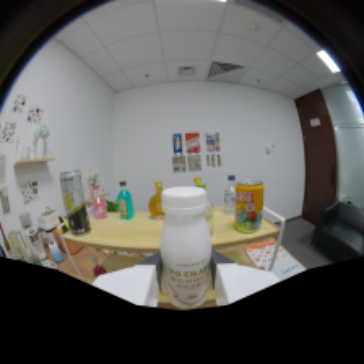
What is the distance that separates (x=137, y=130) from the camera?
6.455ft

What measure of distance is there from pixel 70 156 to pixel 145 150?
1.13 metres

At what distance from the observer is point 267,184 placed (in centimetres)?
207.9

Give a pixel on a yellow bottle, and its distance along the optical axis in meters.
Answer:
(156, 202), 0.343 meters

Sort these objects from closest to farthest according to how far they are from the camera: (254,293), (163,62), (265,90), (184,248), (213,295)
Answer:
(254,293) < (184,248) < (213,295) < (163,62) < (265,90)

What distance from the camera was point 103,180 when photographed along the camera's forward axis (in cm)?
168.9

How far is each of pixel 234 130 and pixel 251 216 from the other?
2.06 metres

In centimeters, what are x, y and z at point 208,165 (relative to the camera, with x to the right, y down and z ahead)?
(38.9, -26.3, 203.6)

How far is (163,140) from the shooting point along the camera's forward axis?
199.1 cm

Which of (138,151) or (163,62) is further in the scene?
(138,151)

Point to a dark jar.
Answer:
[75,207]

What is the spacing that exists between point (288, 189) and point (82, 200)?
2868mm

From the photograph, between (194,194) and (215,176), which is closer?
(194,194)

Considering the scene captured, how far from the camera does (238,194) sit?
0.24 m

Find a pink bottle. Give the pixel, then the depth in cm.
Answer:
(100, 202), 34.7 cm

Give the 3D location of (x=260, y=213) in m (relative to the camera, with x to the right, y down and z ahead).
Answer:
(0.142, 0.055, 0.224)

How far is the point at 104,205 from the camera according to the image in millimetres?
358

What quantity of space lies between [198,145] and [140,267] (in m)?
2.03

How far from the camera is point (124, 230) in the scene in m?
0.29

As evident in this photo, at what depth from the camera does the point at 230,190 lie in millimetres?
335

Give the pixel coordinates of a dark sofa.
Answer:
(342,230)

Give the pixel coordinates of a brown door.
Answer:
[316, 155]

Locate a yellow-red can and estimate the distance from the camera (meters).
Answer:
[249,205], 0.223 meters
